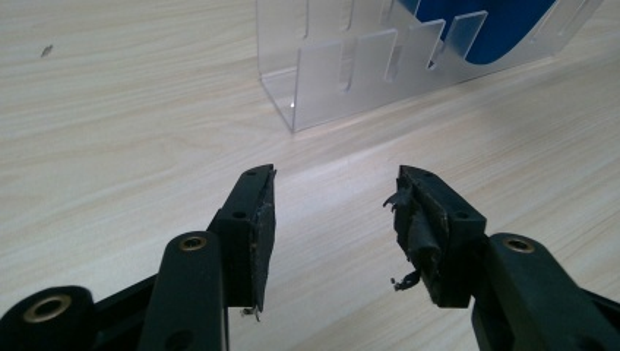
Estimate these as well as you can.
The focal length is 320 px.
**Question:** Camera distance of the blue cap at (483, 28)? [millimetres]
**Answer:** 225 mm.

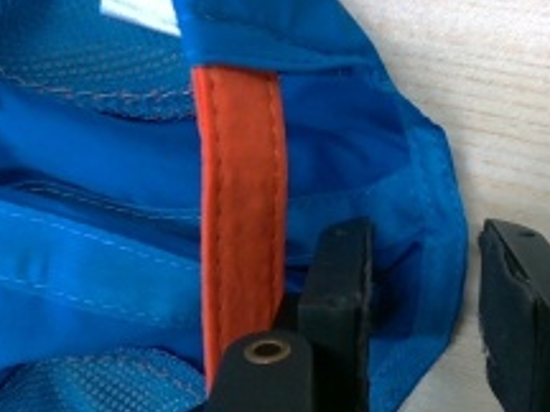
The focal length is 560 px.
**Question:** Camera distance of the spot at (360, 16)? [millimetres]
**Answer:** 111 mm.

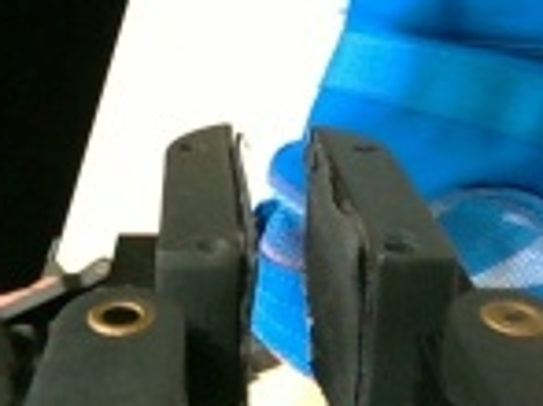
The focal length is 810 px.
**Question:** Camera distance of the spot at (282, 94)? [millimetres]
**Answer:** 477 mm.

